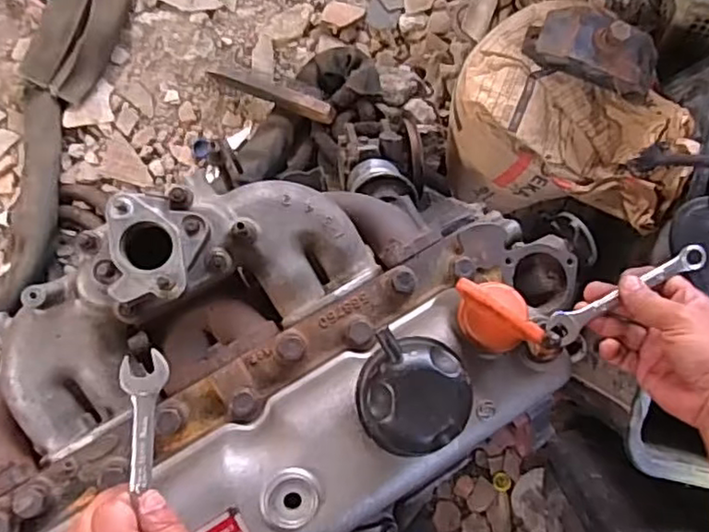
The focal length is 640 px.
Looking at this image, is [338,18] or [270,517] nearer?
[270,517]

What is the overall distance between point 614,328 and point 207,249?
1.101 feet

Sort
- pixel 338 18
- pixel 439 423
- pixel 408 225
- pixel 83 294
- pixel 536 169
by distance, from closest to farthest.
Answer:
1. pixel 439 423
2. pixel 83 294
3. pixel 408 225
4. pixel 536 169
5. pixel 338 18

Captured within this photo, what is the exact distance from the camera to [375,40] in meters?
1.136

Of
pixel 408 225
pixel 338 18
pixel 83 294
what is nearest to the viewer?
pixel 83 294

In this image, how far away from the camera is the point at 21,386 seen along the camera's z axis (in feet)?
1.761

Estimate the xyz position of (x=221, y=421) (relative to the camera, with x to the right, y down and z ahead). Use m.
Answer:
(-0.108, 0.129, 0.542)

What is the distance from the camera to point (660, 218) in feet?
2.700

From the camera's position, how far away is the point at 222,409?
0.544m

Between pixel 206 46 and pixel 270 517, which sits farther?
pixel 206 46

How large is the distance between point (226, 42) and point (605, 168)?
666mm

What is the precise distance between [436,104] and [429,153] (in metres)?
0.099

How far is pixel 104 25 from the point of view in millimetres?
1089

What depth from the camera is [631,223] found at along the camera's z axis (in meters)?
0.859

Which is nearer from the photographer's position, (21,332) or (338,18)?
(21,332)

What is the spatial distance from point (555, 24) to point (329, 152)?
0.404 m

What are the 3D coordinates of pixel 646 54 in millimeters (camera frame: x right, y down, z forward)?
(402, -291, 844)

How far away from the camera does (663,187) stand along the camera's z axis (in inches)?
32.21

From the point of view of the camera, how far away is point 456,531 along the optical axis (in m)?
1.107

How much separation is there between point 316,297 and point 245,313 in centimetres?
6.7

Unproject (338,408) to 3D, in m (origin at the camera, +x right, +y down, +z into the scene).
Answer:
(-0.010, 0.105, 0.471)

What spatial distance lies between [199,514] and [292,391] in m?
0.118

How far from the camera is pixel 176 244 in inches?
19.97
